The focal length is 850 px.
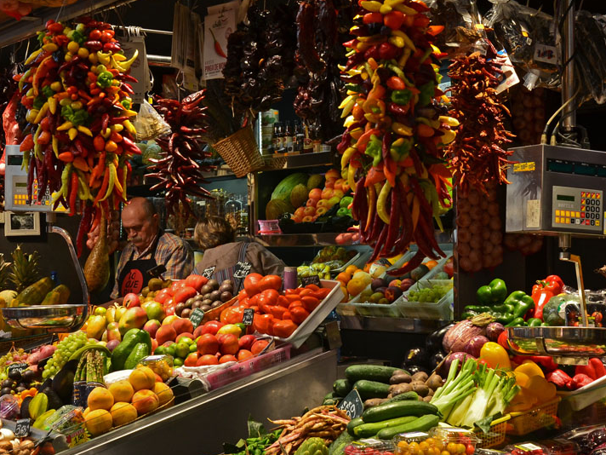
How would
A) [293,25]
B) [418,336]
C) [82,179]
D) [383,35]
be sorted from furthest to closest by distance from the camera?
[418,336], [293,25], [82,179], [383,35]

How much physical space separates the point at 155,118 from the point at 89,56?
208cm

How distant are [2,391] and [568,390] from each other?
2.98 meters

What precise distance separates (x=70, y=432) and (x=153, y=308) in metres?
1.52

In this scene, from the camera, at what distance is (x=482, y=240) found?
570 centimetres

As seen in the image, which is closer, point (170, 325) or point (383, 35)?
point (383, 35)

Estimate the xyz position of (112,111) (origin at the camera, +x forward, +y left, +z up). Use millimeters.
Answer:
(3583, 803, 490)

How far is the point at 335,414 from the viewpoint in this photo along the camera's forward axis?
3742 millimetres

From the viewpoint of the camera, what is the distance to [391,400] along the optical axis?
140 inches

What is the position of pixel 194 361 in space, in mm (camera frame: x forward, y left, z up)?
(4577, 587, -726)

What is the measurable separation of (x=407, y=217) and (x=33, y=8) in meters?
2.37

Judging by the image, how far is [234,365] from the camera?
4.44 m

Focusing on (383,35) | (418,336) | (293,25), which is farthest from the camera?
(418,336)

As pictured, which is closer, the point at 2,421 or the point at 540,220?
the point at 540,220

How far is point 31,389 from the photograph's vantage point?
14.7 ft

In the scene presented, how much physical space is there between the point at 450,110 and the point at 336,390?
5.19 ft

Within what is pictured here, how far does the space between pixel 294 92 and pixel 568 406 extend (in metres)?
4.43

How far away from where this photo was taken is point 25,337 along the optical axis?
5.88 m

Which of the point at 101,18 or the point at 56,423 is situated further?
the point at 101,18

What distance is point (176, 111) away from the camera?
5.78m

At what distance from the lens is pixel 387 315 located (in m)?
5.33

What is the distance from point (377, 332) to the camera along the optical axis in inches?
228

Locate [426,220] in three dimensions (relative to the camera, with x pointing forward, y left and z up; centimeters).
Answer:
(284, -42, 2)
